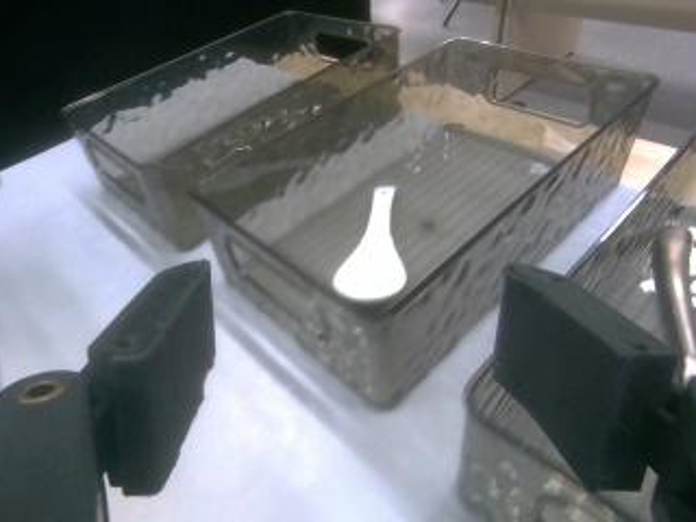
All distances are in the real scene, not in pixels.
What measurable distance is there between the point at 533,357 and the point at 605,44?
7.994 feet

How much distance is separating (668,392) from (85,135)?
0.391 m

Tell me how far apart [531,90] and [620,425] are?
34.4 cm

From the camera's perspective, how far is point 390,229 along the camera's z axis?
33.9cm

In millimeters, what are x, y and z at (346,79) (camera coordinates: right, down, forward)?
(-1, -148, 386)

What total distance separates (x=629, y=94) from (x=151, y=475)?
1.171 ft

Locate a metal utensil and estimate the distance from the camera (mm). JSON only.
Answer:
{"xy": [679, 294], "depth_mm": 275}

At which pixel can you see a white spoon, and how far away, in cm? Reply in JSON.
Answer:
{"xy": [373, 262], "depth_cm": 29.5}

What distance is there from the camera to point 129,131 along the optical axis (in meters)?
0.419

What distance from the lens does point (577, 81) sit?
0.339 metres

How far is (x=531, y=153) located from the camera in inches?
15.32

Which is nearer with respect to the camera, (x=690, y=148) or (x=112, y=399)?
(x=112, y=399)

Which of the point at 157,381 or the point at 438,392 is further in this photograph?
the point at 438,392

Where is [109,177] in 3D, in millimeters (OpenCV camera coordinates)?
(-194, -68, 370)

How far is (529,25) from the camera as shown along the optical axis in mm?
1695

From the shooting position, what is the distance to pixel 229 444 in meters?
0.236

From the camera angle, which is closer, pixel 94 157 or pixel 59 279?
pixel 59 279

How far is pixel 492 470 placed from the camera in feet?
0.565

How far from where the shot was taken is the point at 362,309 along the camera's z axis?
195mm
